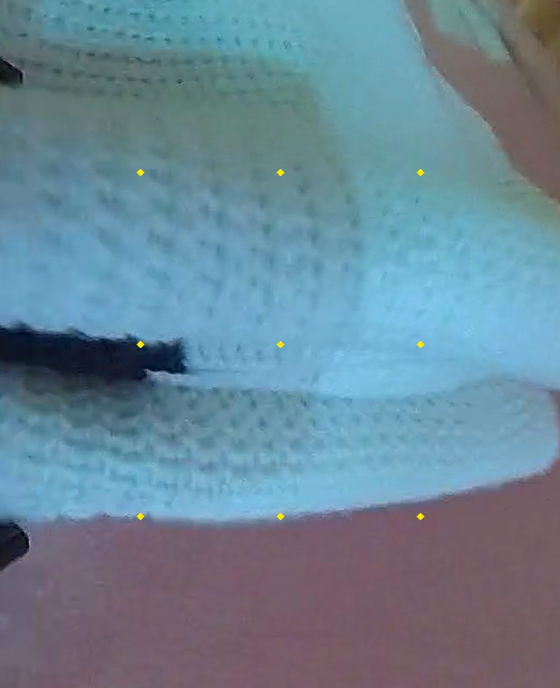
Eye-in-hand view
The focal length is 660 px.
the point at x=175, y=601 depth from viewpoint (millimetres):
129
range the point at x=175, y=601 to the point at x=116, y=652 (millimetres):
17
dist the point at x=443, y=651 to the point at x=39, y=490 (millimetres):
113
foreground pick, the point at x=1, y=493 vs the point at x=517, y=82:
point at x=1, y=493
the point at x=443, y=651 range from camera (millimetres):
155
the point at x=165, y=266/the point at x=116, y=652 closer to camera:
point at x=165, y=266
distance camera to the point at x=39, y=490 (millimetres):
98
